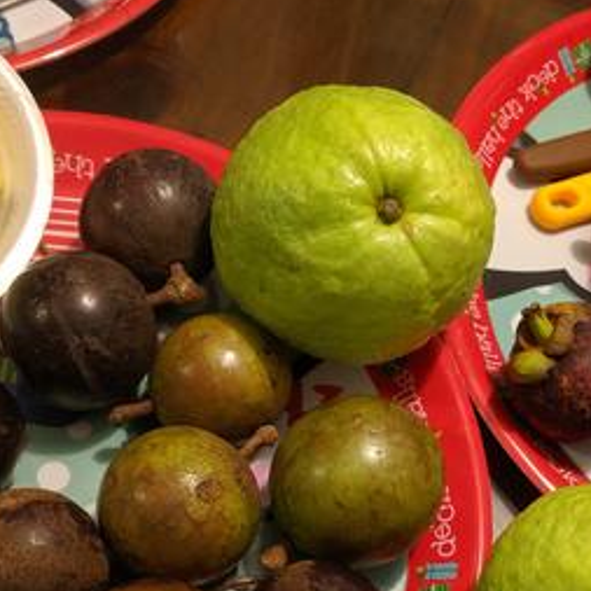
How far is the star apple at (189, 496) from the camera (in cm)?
39.8
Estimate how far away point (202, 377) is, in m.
0.398
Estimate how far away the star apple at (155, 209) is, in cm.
44.4
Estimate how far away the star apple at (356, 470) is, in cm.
40.6
